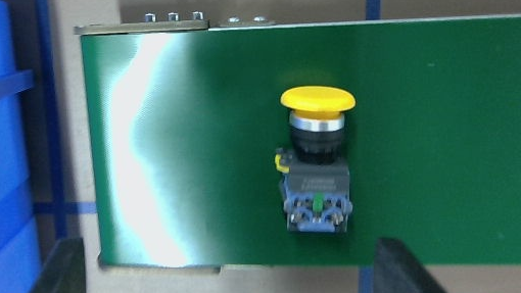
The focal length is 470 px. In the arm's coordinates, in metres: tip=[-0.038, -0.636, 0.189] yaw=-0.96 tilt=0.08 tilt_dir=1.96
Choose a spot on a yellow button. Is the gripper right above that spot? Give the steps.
Yellow button: pixel (311, 101)
Going straight down, the gripper lands at: (236, 152)
Error right in the picture ≈ 0.042 m
Error up in the picture ≈ 0.033 m
Picture right, in the arm's axes = (cos(yaw), sin(yaw)) = (cos(-0.96), sin(-0.96)) = (0.574, -0.819)
Picture up, in the arm's axes = (-sin(yaw), cos(yaw)) = (0.819, 0.574)
Move = error right × picture right + error up × picture up = 0.042 × (0.574, -0.819) + 0.033 × (0.819, 0.574) = (0.051, -0.015) m
New position = tip + move = (-0.038, -0.636) + (0.051, -0.015) = (0.013, -0.651) m
Length of the move = √(0.051² + (-0.015)²) = 0.053 m
Lined up (within 0.02 m)? 0.053 ≥ 0.02, so no
